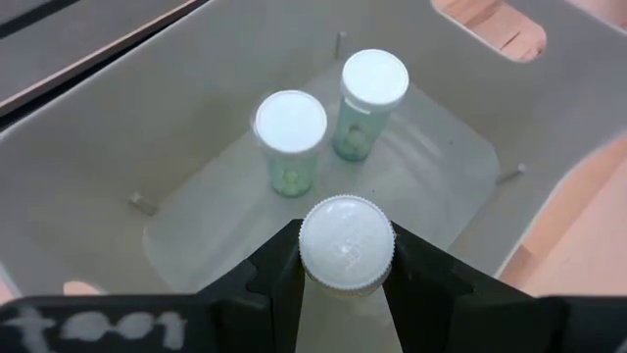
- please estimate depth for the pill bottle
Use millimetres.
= 88
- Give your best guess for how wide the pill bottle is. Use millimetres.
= 26
